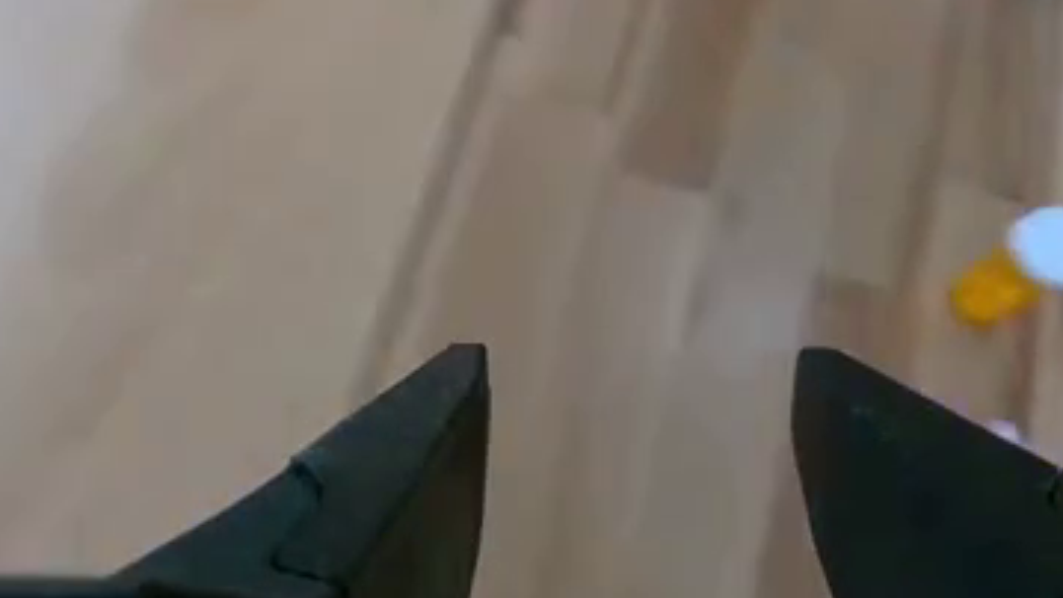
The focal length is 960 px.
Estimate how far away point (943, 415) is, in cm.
8.8
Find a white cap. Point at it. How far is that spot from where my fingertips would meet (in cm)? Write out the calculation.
Where the fingertips would meet: pixel (661, 395), depth ≈ 11.0 cm
White cap: pixel (1055, 244), depth ≈ 30.7 cm
Ahead = object depth - fingertip depth = 30.7 - 11.0 = 19.7 cm
Right of the fingertips ≈ 14.5 cm
Down from the fingertips ≈ -1.4 cm
Distance = √(ahead² + right² + down²) = √(19.7² + 14.5² + (-1.4)²) = 24.5 cm
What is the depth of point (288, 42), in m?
0.221
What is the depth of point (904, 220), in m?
0.374
